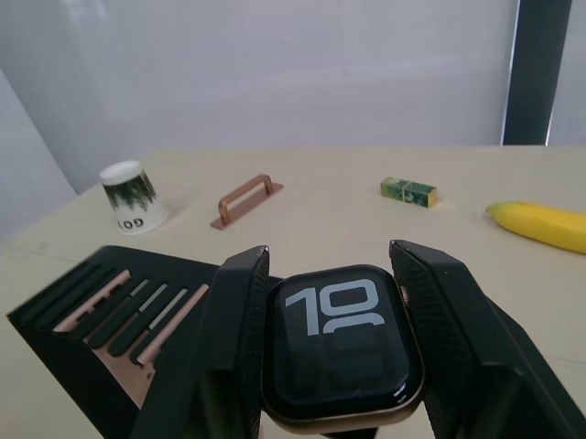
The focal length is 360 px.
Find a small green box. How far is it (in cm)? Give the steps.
Location: (408, 192)
Opposite edges: (380, 185), (436, 198)
Apparent span = √((436 − 380)² + (198 − 185)²) = 57 px
True span ≈ 7.3 cm
Distance = focal length × true span / apparent span = 360 × 7.3 / 57 = 46.1 cm
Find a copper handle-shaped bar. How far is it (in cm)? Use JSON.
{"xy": [244, 201], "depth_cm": 53.8}
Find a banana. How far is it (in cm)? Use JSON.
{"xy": [537, 226], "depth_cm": 34.7}
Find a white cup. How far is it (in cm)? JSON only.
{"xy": [130, 196], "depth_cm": 50.4}
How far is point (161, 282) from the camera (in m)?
0.135
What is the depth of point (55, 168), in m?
1.257
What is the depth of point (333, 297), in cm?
8.7
